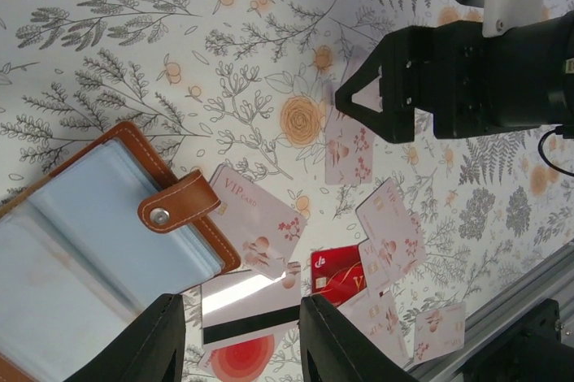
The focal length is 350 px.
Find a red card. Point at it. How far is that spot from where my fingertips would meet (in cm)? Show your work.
Where the fingertips would meet: at (244, 313), depth ≈ 9.5 cm
Red card: at (337, 268), depth ≈ 30.5 cm
Ahead = object depth - fingertip depth = 30.5 - 9.5 = 21.0 cm
Right of the fingertips ≈ 8.5 cm
Down from the fingertips ≈ 3.7 cm
Straight-line distance = √(ahead² + right² + down²) = √(21.0² + 8.5² + 3.7²) = 23.0 cm
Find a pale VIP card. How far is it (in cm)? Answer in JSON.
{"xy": [440, 323], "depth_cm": 37.6}
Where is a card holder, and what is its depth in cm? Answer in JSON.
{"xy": [26, 297], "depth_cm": 18.9}
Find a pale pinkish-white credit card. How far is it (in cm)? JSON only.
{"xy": [389, 227], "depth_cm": 33.0}
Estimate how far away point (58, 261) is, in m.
0.20
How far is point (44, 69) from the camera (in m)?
0.20
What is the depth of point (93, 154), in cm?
17.6
